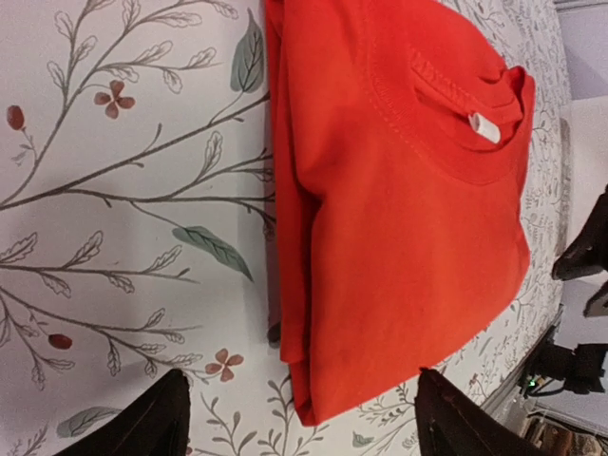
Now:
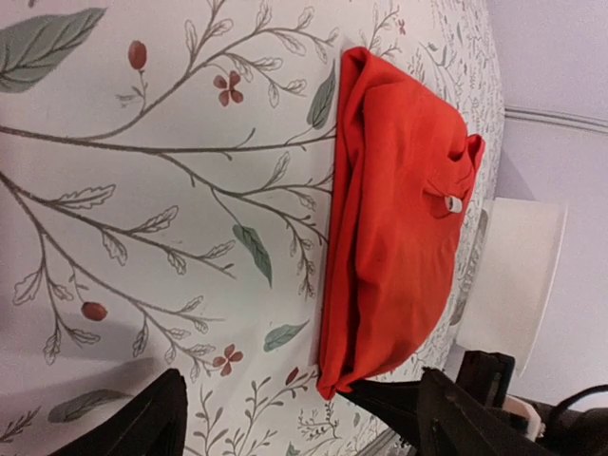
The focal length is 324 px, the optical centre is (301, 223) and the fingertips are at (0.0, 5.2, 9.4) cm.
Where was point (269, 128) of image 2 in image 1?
[180, 116]
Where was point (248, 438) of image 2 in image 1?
[289, 436]
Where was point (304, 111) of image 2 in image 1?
[224, 80]
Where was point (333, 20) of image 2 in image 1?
out of view
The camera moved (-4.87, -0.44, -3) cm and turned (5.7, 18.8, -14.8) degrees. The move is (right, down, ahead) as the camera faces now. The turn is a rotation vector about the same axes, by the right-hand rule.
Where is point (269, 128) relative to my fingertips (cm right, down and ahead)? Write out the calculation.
Same point in image 1: (180, 116)
Lens distortion: large, but it has little effect on this depth
Without the rotation = (180, 116) rotated by (-5.7, -18.8, 14.8) degrees = (80, 89)
Disparity in x = 80 - 269 = -189 px
Pixels from centre = 80 - 301 = -221 px
Depth = (focal length * move right - pixels from centre * move ahead) / disparity = (324 * (-4.87) - (-221) * (-3)) / (-189) = (-1577.88 - 663) / (-189) = -2240.88 / (-189) = 11.9 cm
Right of the camera = (x - centre x) * depth / focal length = (269 - 301) * 11.9 / 324 = -1.2 cm
Down from the camera = (y - centre y) * depth / focal length = (128 - 223) * 11.9 / 324 = -3.5 cm
From the fingertips = (right, down, depth) - fingertips = (-1.2, -3.5, 11.9) - (0.0, 5.2, 9.4) = (-1.2, -8.7, 2.5) cm
Between the fingers? no
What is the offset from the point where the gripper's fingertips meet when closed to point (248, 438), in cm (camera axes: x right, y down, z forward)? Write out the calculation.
Same point in image 1: (289, 436)
Lens distortion: large, but it has little effect on this depth
Without the rotation = (289, 436) rotated by (-5.7, -18.8, 14.8) degrees = (101, 484)
Disparity in x = 101 - 248 = -147 px
Pixels from centre = 101 - 301 = -200 px
Depth = (focal length * move right - pixels from centre * move ahead) / disparity = (324 * (-4.87) - (-200) * (-3)) / (-147) = (-1577.88 - 600) / (-147) = -2177.88 / (-147) = 14.8 cm
Right of the camera ~ -2.9 cm
Down from the camera ~ 11.6 cm
From the fingertips = (right, down, depth) - fingertips = (-2.9, 11.6, 14.8) - (0.0, 5.2, 9.4) = (-2.9, 6.4, 5.4) cm
Between the fingers? no
